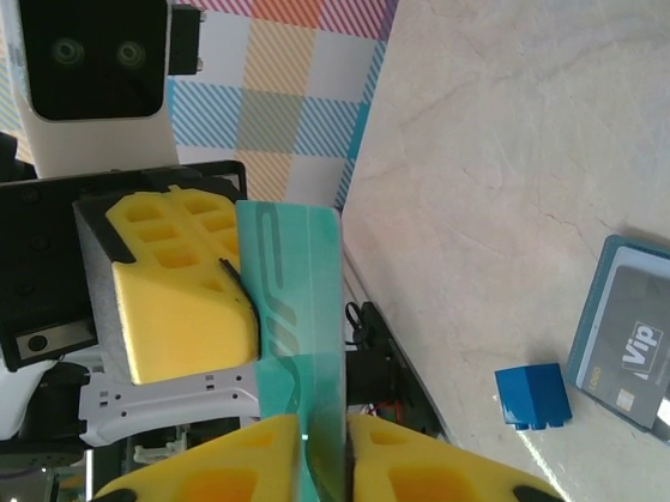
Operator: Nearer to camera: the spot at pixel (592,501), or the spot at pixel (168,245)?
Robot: The spot at pixel (168,245).
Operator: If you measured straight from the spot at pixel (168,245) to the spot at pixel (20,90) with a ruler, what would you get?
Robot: 70 millimeters.
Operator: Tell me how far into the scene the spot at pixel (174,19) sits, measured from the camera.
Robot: 153 millimeters.
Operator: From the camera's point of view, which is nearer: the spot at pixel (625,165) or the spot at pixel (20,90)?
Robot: The spot at pixel (20,90).
